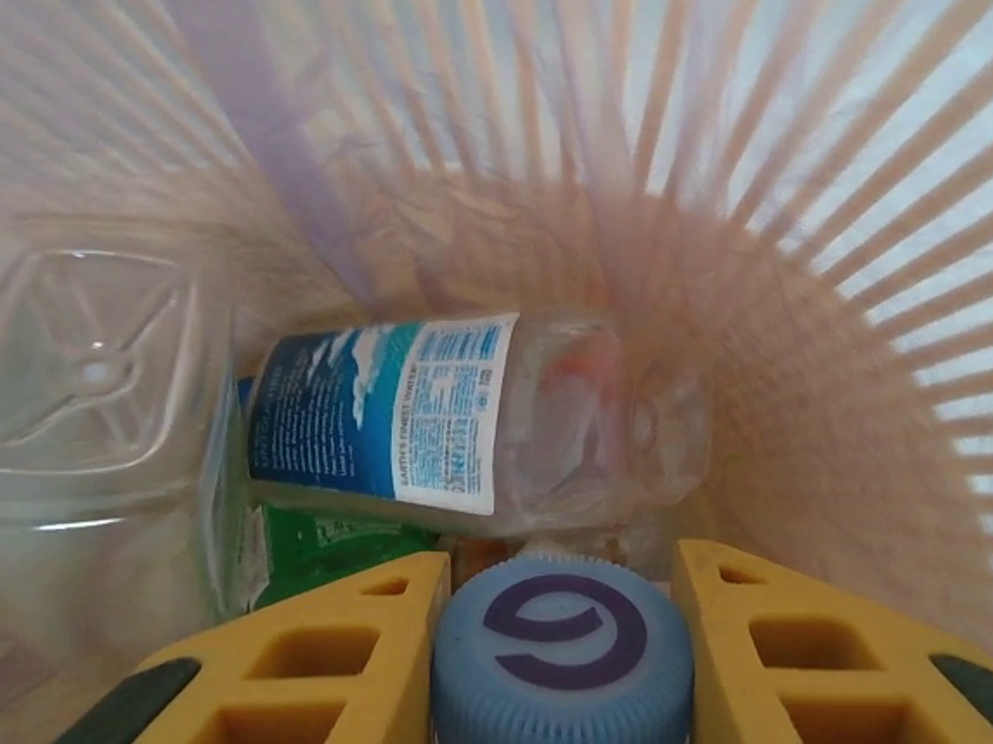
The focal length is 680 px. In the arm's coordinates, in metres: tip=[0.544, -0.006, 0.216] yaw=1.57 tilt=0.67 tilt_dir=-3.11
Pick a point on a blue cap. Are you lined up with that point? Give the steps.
Blue cap: pixel (560, 651)
Where the gripper would land if lowered straight down: (561, 582)
Error right in the picture: about 0.001 m
Error up in the picture: about -0.004 m
Picture right, in the arm's axes = (cos(yaw), sin(yaw)) = (cos(1.57), sin(1.57)) = (0.001, 1.000)
Picture up, in the arm's axes = (-sin(yaw), cos(yaw)) = (-1.000, 0.001)
Move = error right * picture right + error up * picture up = 0.001 * (0.001, 1.000) + (-0.004) * (-1.000, 0.001) = (0.004, 0.001) m
Goal = tip + move = (0.544, -0.006) + (0.004, 0.001) = (0.548, -0.005) m
Distance to move = sqrt(0.004^2 + 0.001^2) = 0.004 m
Lined up (within 0.02 m)? 0.004 < 0.02, so yes
